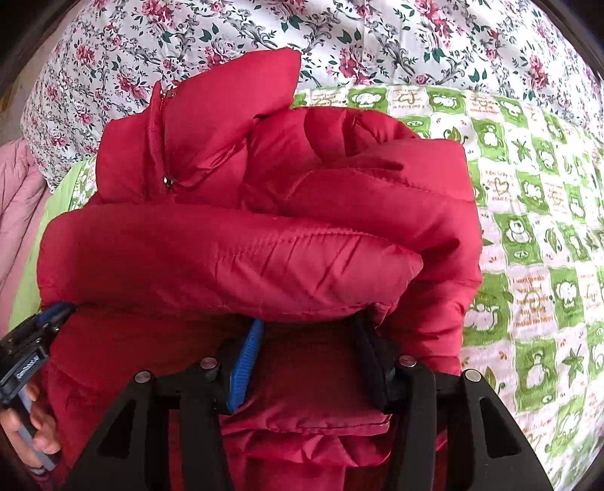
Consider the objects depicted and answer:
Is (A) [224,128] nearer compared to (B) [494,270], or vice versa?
(B) [494,270]

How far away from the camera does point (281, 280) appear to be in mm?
87

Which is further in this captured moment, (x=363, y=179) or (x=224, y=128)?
(x=224, y=128)

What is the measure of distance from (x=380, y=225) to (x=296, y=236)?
0.03 metres

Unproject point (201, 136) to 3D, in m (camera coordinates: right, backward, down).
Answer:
(-0.077, -0.139, -0.088)

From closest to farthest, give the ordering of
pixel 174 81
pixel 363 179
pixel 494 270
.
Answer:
pixel 363 179
pixel 494 270
pixel 174 81

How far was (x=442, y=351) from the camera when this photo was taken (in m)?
0.09

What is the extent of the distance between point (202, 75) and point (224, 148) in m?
0.08

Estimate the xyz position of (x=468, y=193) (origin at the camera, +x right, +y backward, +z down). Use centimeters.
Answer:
(8.0, -9.1, -3.2)

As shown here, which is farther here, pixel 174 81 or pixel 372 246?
pixel 174 81

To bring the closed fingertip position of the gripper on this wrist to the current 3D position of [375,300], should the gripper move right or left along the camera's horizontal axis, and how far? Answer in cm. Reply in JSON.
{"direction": "right", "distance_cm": 2.7}

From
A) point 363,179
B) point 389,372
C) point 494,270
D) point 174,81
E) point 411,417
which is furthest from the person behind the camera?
point 174,81

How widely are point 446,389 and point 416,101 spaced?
0.23 m

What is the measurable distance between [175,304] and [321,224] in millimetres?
80

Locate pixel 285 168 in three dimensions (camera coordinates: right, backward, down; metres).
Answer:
(-0.014, -0.148, -0.060)

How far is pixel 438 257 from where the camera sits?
3.54 inches

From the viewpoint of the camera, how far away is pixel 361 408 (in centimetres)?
7.8

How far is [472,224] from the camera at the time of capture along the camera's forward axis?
3.39 inches

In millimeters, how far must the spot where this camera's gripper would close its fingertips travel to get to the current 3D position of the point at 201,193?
122

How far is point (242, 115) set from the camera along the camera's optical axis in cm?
13.8

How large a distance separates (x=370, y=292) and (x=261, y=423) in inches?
2.86

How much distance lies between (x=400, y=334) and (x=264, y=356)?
68 mm

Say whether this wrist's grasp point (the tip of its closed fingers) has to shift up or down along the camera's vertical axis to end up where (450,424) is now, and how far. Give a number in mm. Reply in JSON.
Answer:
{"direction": "down", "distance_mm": 22}

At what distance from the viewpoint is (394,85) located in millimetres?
176

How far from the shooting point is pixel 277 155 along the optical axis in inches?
5.91

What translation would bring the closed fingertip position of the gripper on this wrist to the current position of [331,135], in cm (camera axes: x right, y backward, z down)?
(1.6, -1.6, -12.1)

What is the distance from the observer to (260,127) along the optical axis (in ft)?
0.50
